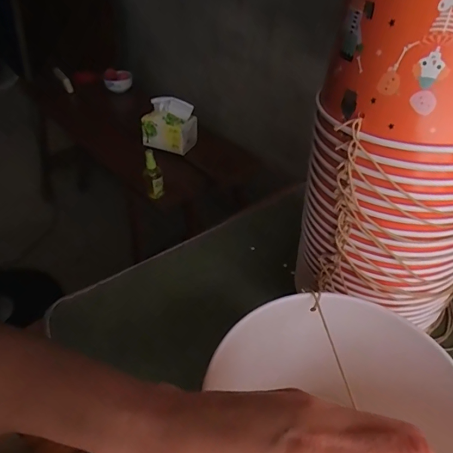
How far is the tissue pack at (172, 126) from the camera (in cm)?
111.6
